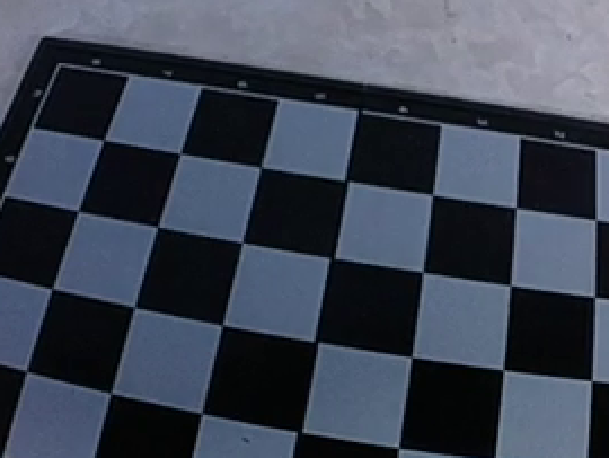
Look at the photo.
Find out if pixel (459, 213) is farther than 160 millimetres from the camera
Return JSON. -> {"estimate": true}
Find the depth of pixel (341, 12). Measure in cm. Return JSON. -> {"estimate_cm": 35}
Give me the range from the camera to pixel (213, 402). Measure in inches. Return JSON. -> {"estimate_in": 10}
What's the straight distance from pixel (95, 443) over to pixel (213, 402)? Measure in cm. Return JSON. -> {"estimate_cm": 4}
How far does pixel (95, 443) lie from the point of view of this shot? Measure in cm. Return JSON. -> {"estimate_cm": 25}
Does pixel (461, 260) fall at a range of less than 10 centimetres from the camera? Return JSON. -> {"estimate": false}
